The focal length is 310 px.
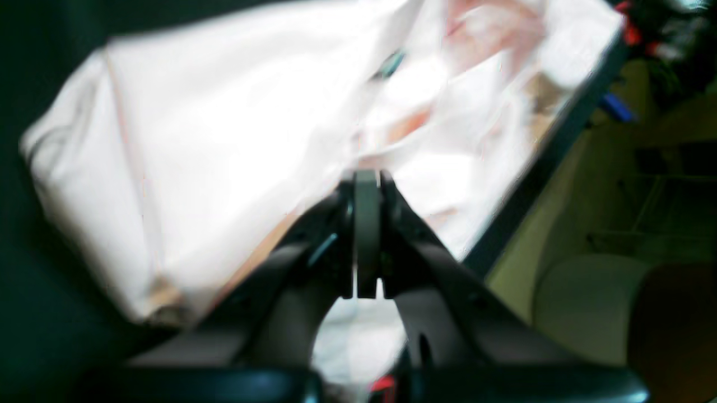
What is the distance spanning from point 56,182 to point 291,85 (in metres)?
0.105

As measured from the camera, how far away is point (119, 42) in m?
0.124

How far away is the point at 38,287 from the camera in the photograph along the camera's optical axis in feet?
0.384

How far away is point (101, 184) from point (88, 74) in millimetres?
45

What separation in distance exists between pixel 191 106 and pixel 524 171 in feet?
0.720

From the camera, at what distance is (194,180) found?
0.140 m

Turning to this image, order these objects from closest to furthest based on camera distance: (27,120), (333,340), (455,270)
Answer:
(455,270) < (27,120) < (333,340)

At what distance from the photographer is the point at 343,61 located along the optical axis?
165mm

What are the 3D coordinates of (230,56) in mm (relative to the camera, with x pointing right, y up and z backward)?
(-63, 69, -141)

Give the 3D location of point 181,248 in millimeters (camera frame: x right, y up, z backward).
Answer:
(-84, -20, -139)

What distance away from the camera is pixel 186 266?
0.459 ft

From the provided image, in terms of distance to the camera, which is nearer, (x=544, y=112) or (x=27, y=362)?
(x=27, y=362)

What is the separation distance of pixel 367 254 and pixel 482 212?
0.459 ft

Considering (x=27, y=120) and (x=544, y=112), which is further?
(x=544, y=112)

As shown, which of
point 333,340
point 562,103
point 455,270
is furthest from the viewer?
point 562,103

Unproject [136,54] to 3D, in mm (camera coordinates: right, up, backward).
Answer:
(-96, 64, -127)

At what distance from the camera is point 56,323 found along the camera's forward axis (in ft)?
0.395

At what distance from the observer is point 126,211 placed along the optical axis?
0.128 meters

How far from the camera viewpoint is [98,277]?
12.6 cm

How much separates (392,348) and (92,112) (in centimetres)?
19.3

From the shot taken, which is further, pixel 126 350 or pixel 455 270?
pixel 126 350

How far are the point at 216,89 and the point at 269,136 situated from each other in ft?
0.101

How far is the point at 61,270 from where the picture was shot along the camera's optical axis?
12.0 cm
